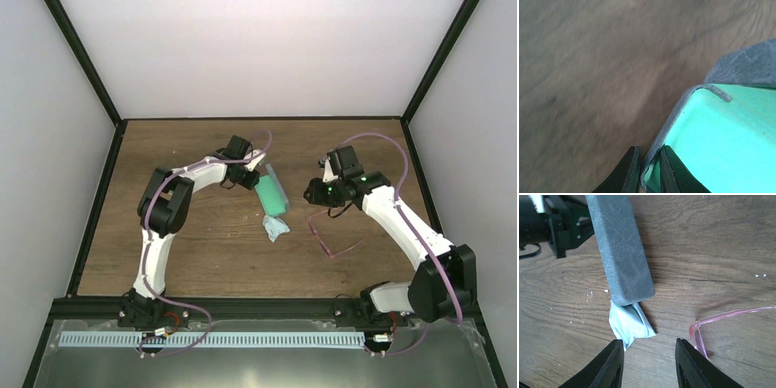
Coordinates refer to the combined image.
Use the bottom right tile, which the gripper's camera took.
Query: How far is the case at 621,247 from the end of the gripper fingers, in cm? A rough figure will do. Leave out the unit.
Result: 14
